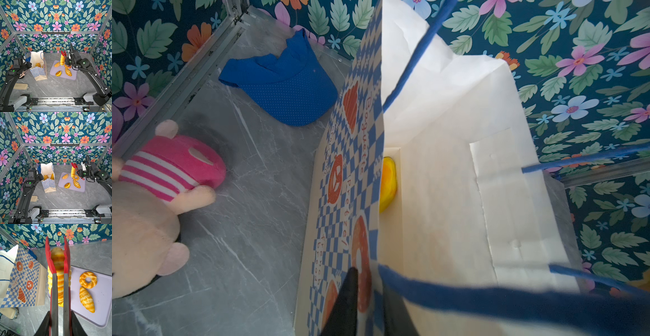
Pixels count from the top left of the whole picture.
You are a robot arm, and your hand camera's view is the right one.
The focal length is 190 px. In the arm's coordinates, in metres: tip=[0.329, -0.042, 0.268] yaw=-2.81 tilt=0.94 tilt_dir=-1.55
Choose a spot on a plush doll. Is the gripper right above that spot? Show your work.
Plush doll: at (155, 189)
Spot straight below the gripper: (309, 264)
Gap right in the picture: about -0.187 m
Gap up in the picture: about 0.076 m
Picture right, in the arm's axes = (cos(yaw), sin(yaw)) = (cos(-2.81), sin(-2.81)) = (-0.946, -0.326)
Picture up, in the arm's axes = (-sin(yaw), cos(yaw)) = (0.326, -0.946)
Move = gap right * picture right + gap up * picture up = -0.187 * (-0.946, -0.326) + 0.076 * (0.326, -0.946) = (0.202, -0.011) m
New position = tip + move = (0.329, -0.042) + (0.202, -0.011) = (0.531, -0.053) m
Distance to move = sqrt(0.202^2 + (-0.011)^2) = 0.202 m
Lined up (within 0.02 m)? 0.202 >= 0.02, so no
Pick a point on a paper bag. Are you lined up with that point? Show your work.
Paper bag: at (447, 174)
Spot straight below the gripper: (309, 264)
Gap right in the picture: about 0.122 m
Gap up in the picture: about 0.091 m
Picture right, in the arm's axes = (cos(yaw), sin(yaw)) = (cos(-2.81), sin(-2.81)) = (-0.946, -0.326)
Picture up, in the arm's axes = (-sin(yaw), cos(yaw)) = (0.326, -0.946)
Move = gap right * picture right + gap up * picture up = 0.122 * (-0.946, -0.326) + 0.091 * (0.326, -0.946) = (-0.086, -0.126) m
New position = tip + move = (0.329, -0.042) + (-0.086, -0.126) = (0.243, -0.168) m
Distance to move = sqrt((-0.086)^2 + (-0.126)^2) = 0.153 m
Lined up (within 0.02 m)? 0.153 >= 0.02, so no
